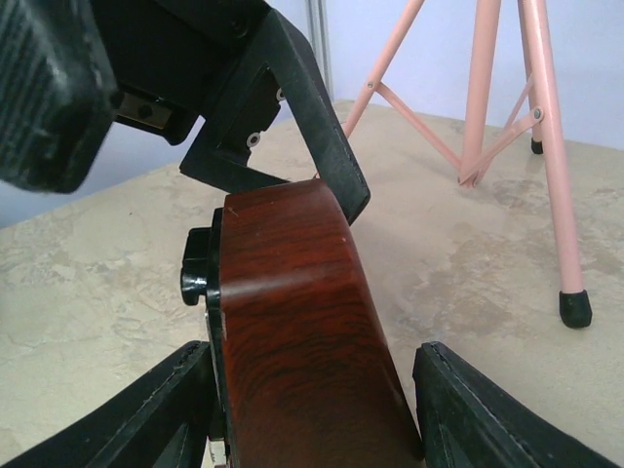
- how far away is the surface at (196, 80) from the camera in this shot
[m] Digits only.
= 0.14
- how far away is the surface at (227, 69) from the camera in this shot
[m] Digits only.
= 0.14
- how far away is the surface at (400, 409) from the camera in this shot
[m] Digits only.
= 0.07
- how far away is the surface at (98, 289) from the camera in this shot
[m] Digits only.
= 0.38
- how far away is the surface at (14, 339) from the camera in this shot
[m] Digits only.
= 0.34
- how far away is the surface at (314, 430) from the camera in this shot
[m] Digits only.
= 0.07
